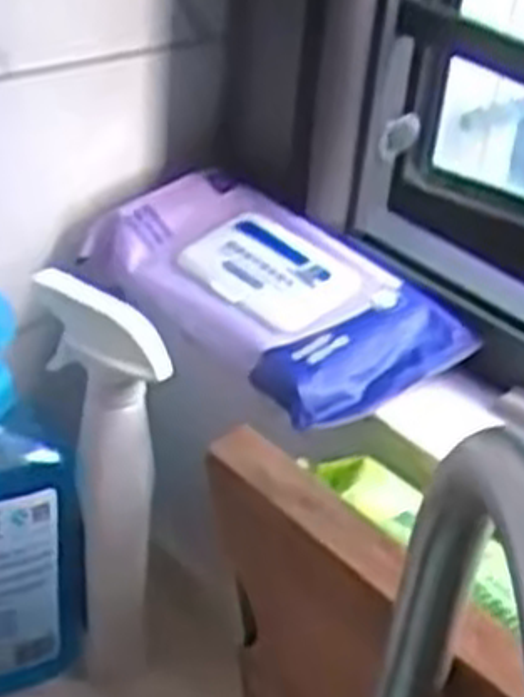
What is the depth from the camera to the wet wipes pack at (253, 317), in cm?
68.1
